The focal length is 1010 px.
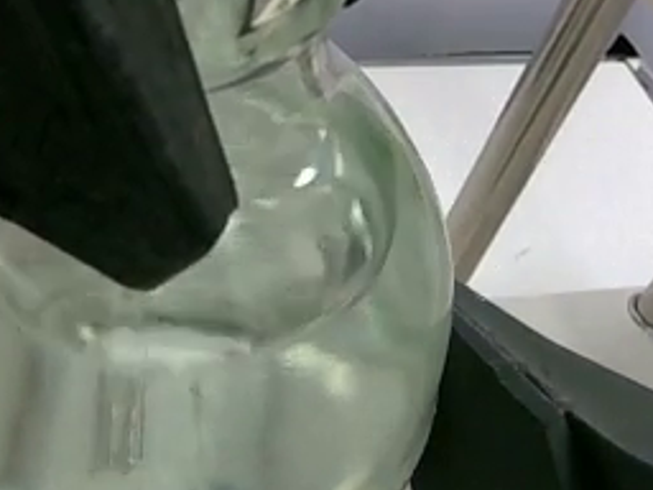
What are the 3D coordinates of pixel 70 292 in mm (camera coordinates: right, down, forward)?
(-23, 4, 89)

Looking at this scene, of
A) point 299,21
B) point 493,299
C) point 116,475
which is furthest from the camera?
point 493,299

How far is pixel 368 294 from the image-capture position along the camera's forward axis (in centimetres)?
10.2

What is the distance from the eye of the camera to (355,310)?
0.331 ft

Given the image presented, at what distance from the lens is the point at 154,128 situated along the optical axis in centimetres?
6.0

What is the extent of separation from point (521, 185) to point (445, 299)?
1.196ft

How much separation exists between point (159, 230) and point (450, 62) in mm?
810

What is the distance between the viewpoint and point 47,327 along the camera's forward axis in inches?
3.55

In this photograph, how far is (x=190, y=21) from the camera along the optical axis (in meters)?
0.069

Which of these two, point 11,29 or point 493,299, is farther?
point 493,299

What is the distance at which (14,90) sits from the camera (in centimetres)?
5.7

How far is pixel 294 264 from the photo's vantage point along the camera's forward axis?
0.095 m

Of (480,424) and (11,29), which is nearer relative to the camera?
(11,29)

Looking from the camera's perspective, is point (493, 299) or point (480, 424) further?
point (493, 299)

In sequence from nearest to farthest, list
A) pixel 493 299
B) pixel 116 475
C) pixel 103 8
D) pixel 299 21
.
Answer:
pixel 103 8 → pixel 299 21 → pixel 116 475 → pixel 493 299

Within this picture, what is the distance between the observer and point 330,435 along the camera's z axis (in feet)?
0.339

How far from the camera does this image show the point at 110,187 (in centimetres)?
6.4

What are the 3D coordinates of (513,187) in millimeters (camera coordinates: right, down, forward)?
(82, -27, 470)

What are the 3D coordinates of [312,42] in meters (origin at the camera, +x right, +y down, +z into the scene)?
(-0.001, -0.017, 0.082)

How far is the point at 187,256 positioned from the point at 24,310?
26mm

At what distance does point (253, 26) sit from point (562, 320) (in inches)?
22.09
